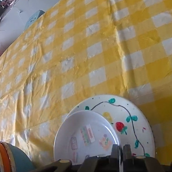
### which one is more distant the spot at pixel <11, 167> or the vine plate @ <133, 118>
spot at pixel <11, 167>

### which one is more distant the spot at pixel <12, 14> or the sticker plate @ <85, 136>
spot at pixel <12, 14>

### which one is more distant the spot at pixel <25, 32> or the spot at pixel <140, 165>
spot at pixel <25, 32>

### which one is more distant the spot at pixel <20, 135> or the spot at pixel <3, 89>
spot at pixel <3, 89>

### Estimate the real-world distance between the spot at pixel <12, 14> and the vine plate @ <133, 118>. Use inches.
68.6

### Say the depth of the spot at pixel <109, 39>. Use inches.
11.2

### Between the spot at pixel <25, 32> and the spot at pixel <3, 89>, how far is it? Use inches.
8.1

